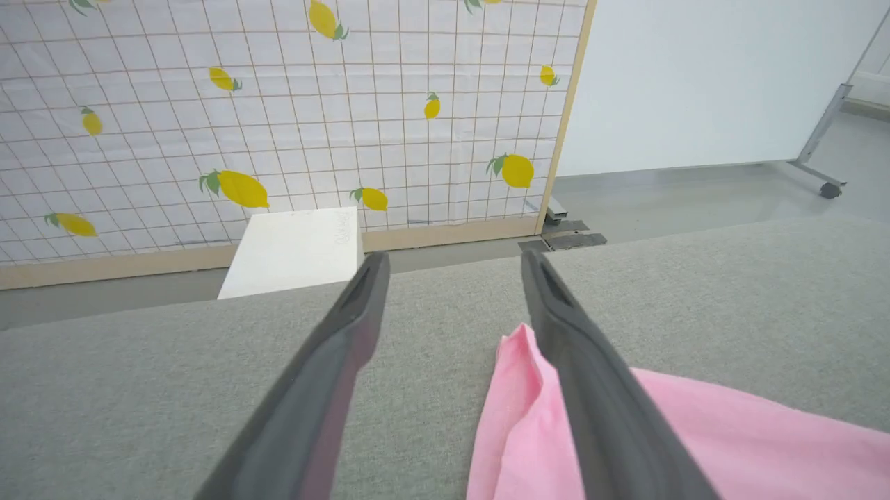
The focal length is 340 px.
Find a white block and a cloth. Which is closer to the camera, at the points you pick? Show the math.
White block: at (297, 252), depth ≈ 62.6 cm
Cloth: at (774, 452), depth ≈ 15.8 cm
Depths: 15.8 < 62.6
Closer: cloth
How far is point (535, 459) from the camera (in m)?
0.16
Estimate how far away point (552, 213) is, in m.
0.89
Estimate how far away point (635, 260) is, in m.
0.31
